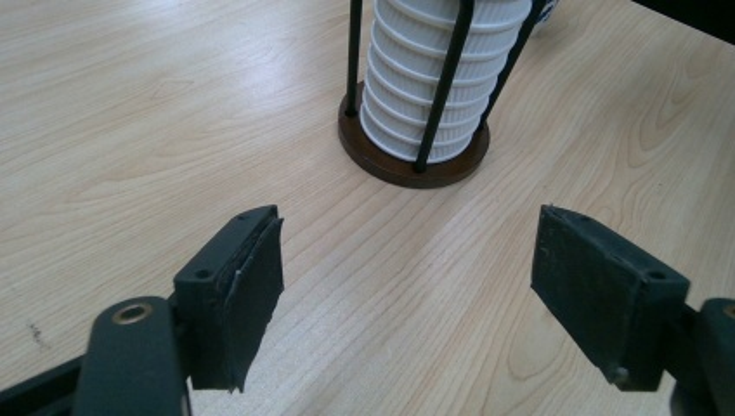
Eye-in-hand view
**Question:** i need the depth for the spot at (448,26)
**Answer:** I'd estimate 16.6 cm.

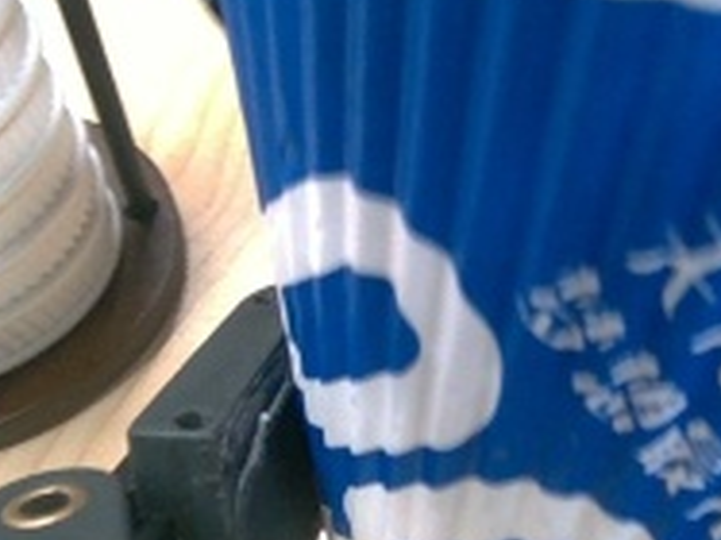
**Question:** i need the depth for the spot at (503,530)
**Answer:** I'd estimate 6.1 cm.

